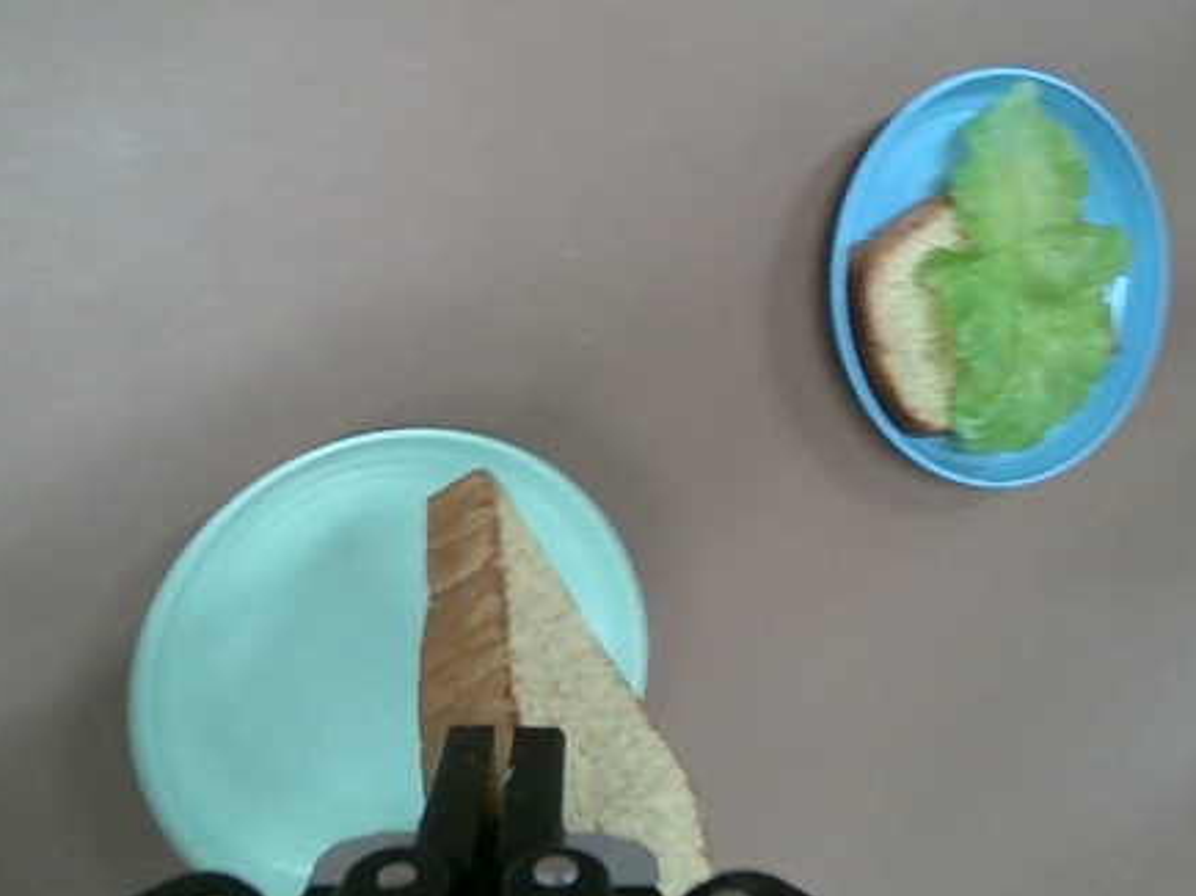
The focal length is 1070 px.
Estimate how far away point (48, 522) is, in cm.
39.1
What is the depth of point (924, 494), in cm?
52.9
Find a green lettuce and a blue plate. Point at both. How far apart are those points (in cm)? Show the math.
Green lettuce: pixel (1021, 290), depth ~ 48.9 cm
Blue plate: pixel (910, 158), depth ~ 50.5 cm
Offset in the image plane ~ 7.9 cm
Depth offset = 50.5 - 48.9 = 1.6 cm
Straight-line distance = sqrt(offset in the image plane**2 + depth offset**2) = sqrt(7.9**2 + 1.6**2) = 8.1 cm
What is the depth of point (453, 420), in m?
0.44
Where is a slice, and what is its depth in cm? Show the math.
Position in the image: (899, 329)
Edge pixels: (899, 425), (908, 213)
Size in the image = sqrt((908 - 899)**2 + (425 - 213)**2) = 212 px
Real size ~ 9.8 cm
Depth = focal length * real size / size in the image = 1070 * 9.8 / 212 = 49.5 cm
